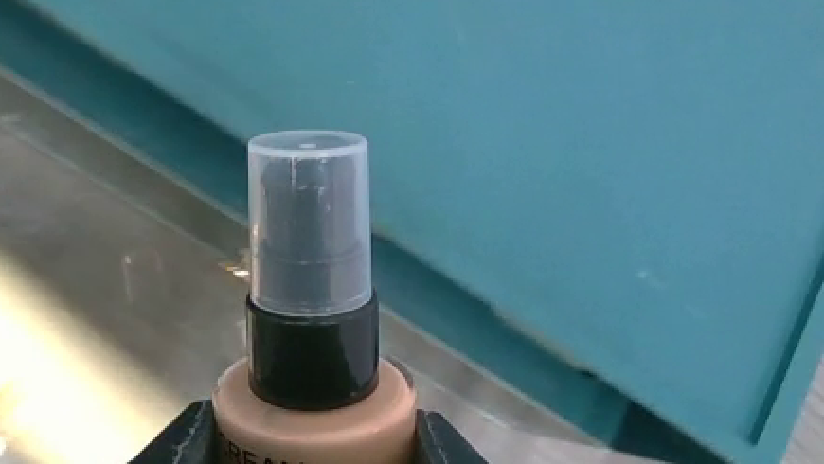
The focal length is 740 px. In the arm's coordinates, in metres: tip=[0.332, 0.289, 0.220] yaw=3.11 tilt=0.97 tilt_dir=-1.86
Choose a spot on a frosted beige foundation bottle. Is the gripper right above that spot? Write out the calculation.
Frosted beige foundation bottle: pixel (317, 415)
Going straight down, the gripper lands at: (320, 420)
Offset right in the picture ≈ -0.011 m
Offset up in the picture ≈ 0.003 m
Picture right, in the arm's axes = (cos(yaw), sin(yaw)) = (cos(3.11), sin(3.11)) = (-1.000, 0.032)
Picture up, in the arm's axes = (-sin(yaw), cos(yaw)) = (-0.032, -1.000)
Move = offset right × picture right + offset up × picture up = -0.011 × (-1.000, 0.032) + 0.003 × (-0.032, -1.000) = (0.011, -0.003) m
New position = tip + move = (0.332, 0.289) + (0.011, -0.003) = (0.343, 0.286) m
Length of the move = √(0.011² + (-0.003)²) = 0.011 m
Lined up (within 0.02 m)? 0.011 < 0.02, so yes
